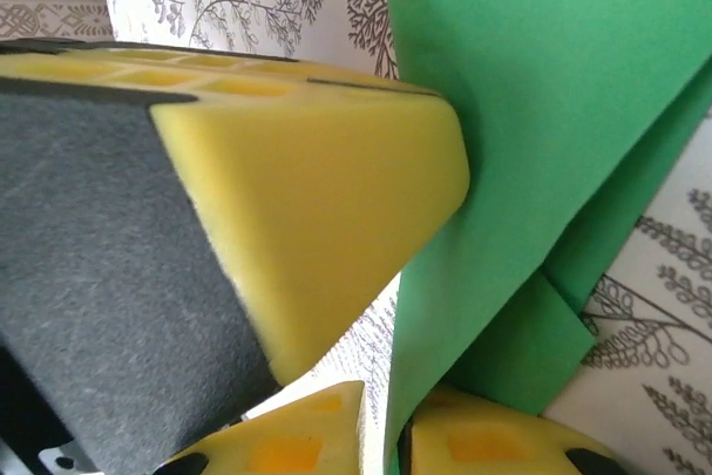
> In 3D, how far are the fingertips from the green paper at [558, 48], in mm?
About 72 millimetres.
